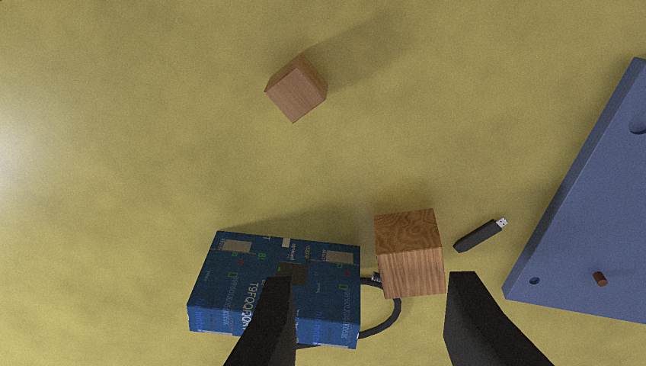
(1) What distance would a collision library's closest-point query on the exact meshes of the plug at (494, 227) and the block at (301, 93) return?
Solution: about 16.9 centimeters
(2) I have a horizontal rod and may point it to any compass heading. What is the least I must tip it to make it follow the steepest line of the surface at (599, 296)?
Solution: about 0°
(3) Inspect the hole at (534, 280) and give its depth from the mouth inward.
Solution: about 0.4 centimeters
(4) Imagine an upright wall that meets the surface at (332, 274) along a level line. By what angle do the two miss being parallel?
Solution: about 0°
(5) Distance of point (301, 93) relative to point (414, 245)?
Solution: about 13.6 centimeters
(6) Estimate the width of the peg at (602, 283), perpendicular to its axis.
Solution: about 0.7 centimeters
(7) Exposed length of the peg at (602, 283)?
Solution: about 0.9 centimeters
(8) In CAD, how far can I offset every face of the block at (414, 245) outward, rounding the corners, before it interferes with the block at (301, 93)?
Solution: about 11.0 centimeters
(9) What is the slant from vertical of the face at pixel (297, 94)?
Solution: about 90°
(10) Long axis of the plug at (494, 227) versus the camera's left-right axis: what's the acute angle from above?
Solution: about 45°
